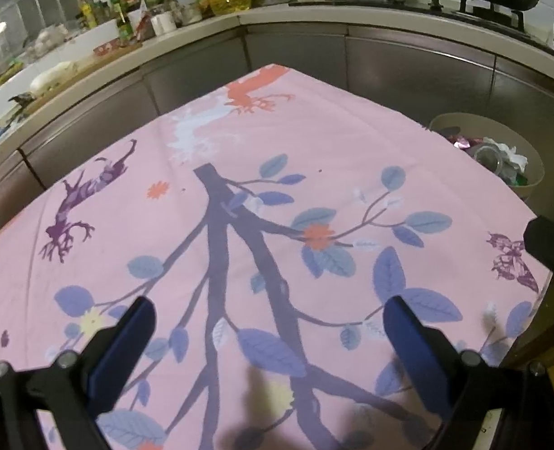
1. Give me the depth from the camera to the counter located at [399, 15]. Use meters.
Approximately 0.428 m
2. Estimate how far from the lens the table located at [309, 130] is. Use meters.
Approximately 0.343 m
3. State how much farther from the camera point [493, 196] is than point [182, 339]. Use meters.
Approximately 0.038 m
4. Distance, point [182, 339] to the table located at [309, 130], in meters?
Approximately 0.281 m
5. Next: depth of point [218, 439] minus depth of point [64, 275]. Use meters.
Approximately -0.102 m
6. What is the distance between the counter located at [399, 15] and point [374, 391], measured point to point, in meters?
Approximately 0.652 m
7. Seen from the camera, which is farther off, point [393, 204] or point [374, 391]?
Point [393, 204]
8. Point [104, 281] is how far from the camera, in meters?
Approximately 0.237 m
